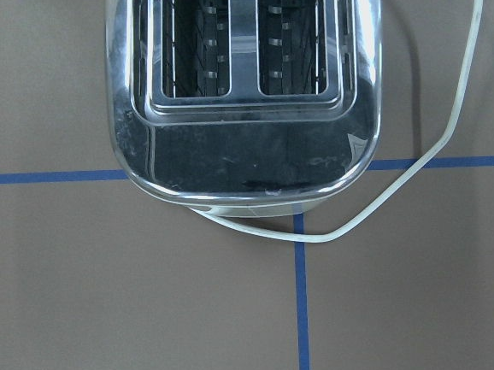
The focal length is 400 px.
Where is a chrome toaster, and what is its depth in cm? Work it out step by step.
Position in the image: (243, 91)
Edge pixels: (108, 107), (380, 107)
Apparent size = 380 − 108 = 272 px
Physical size ≈ 14.9 cm
Distance = focal length × physical size / apparent size = 400 × 14.9 / 272 = 21.9 cm
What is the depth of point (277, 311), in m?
0.389
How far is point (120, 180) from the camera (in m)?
0.400
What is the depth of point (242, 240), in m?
0.395
